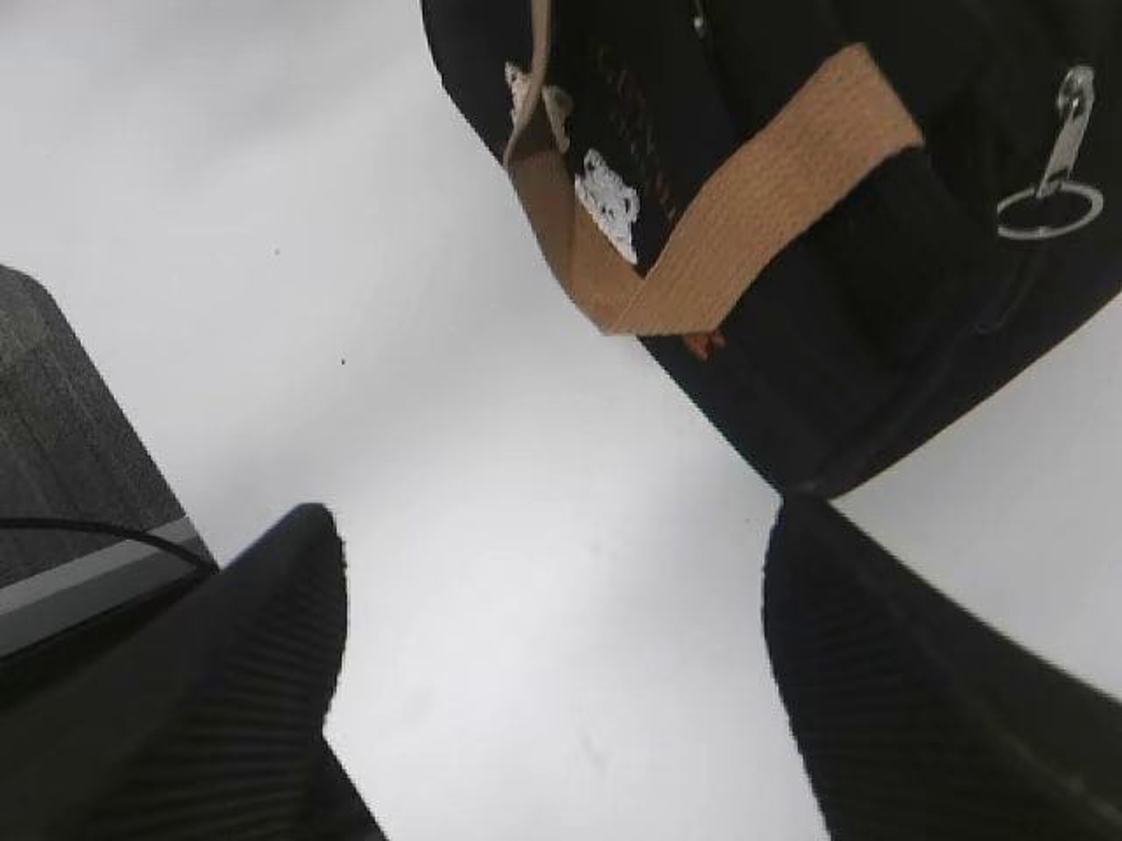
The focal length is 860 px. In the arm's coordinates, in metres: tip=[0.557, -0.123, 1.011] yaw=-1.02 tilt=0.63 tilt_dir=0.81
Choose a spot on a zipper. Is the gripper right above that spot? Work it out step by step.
Zipper: at (1052, 174)
Where the gripper would land: (655, 554)
Error right in the picture ≈ 0.102 m
Error up in the picture ≈ 0.086 m
Picture right, in the arm's axes = (cos(yaw), sin(yaw)) = (cos(-1.02), sin(-1.02)) = (0.523, -0.852)
Picture up, in the arm's axes = (-sin(yaw), cos(yaw)) = (0.852, 0.523)
Move = error right × picture right + error up × picture up = 0.102 × (0.523, -0.852) + 0.086 × (0.852, 0.523) = (0.127, -0.042) m
Target = tip + move = (0.557, -0.123) + (0.127, -0.042) = (0.684, -0.165) m
Distance to move = √(0.127² + (-0.042)²) = 0.134 m
Lined up (within 0.02 m)? 0.134 ≥ 0.02, so no
